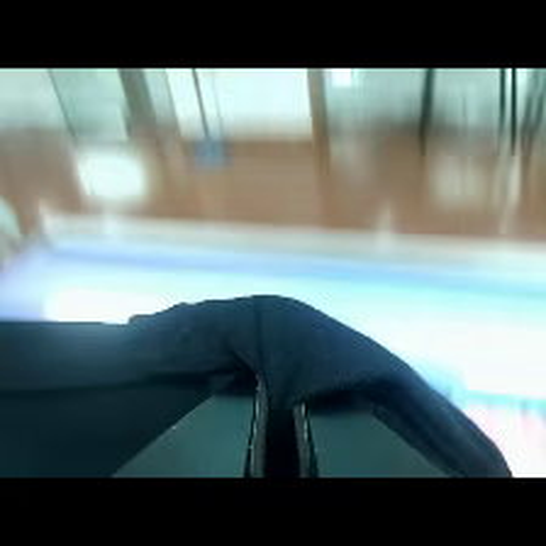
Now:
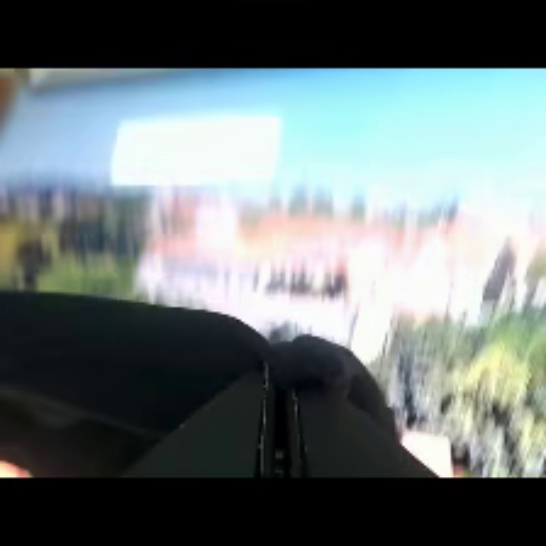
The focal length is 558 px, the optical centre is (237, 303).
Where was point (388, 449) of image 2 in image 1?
on the gripper
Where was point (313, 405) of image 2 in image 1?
on the gripper
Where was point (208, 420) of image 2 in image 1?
on the gripper
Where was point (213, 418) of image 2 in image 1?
on the gripper
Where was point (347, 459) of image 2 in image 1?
on the gripper
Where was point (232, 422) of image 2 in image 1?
on the gripper
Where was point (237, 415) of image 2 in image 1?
on the gripper
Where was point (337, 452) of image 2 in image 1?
on the gripper
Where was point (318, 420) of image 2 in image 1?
on the gripper
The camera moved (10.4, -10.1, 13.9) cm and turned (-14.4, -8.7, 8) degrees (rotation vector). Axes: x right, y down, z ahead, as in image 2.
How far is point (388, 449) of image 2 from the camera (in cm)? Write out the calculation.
Match in image 1: it moves with the camera, so can't triangulate
Estimated depth ~ 11.3 cm
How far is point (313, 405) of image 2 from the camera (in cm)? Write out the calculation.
Match in image 1: it moves with the camera, so can't triangulate
Estimated depth ~ 13.9 cm
